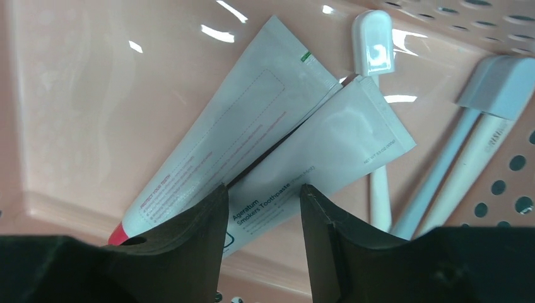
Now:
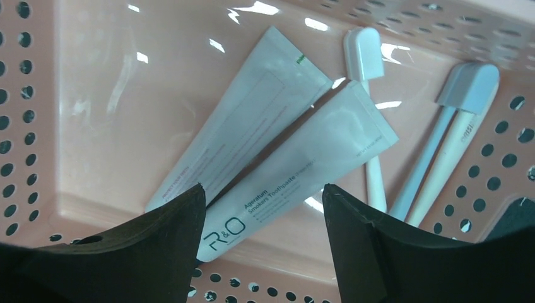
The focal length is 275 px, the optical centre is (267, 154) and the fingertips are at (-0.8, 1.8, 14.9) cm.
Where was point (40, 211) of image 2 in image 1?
[3, 211]
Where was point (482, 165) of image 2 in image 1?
[509, 180]
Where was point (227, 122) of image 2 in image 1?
[216, 127]
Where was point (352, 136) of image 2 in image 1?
[360, 141]
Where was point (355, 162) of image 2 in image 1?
[362, 170]
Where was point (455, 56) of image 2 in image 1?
[485, 47]
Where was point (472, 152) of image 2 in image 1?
[497, 164]
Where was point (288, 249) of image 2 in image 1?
[280, 261]
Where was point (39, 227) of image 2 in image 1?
[4, 228]
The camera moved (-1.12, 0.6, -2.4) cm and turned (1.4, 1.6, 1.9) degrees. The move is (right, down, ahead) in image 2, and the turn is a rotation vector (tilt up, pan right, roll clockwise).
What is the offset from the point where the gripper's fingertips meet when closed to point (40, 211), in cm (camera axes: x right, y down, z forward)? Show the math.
Match in image 1: (3, 211)
Lens distortion: small
Without the rotation = (3, 211) rotated by (-1.4, -1.6, -1.9) degrees = (-12, 229)
Disparity in x = -12 - 40 = -52 px
Pixels from centre = -12 - 267 = -279 px
Depth = (focal length * move right - pixels from centre * move ahead) / disparity = (275 * (-1.12) - (-279) * (-2.4)) / (-52) = (-308 - 669.6) / (-52) = -977.6 / (-52) = 18.8 cm
Right of the camera ≈ -15.9 cm
Down from the camera ≈ 4.0 cm
Offset = (right, down, depth) - fingertips = (-15.9, 4.0, 18.8) - (-0.8, 1.8, 14.9) = (-15.1, 2.2, 3.9) cm
Between the fingers? no
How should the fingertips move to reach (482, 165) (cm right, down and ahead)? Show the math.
Match in image 1: (509, 180)
Lens distortion: small
Without the rotation = (509, 180) rotated by (-1.4, -1.6, -1.9) degrees = (497, 178)
Disparity in x = 497 - 482 = 15 px
Pixels from centre = 497 - 267 = 230 px
Depth = (focal length * move right - pixels from centre * move ahead) / disparity = (275 * (-1.12) - 230 * (-2.4)) / 15 = (-308 - (-552)) / 15 = 244 / 15 = 16.3 cm
Right of the camera ≈ 12.9 cm
Down from the camera ≈ 0.7 cm
Offset = (right, down, depth) - fingertips = (12.9, 0.7, 16.3) - (-0.8, 1.8, 14.9) = (13.7, -1.1, 1.4) cm
Between the fingers? no
